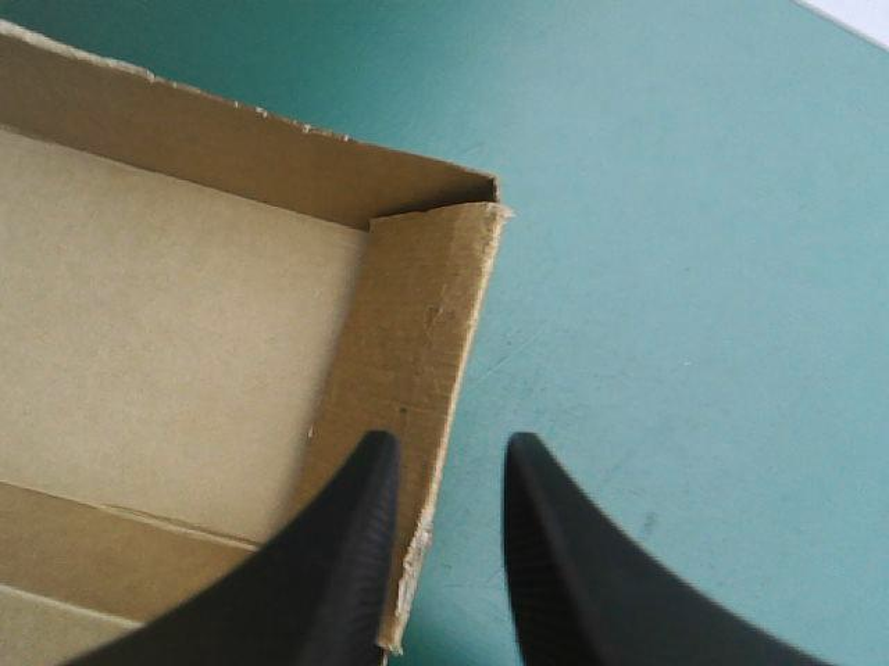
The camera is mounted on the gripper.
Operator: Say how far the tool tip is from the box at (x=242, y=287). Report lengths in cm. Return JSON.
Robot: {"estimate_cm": 26.3}
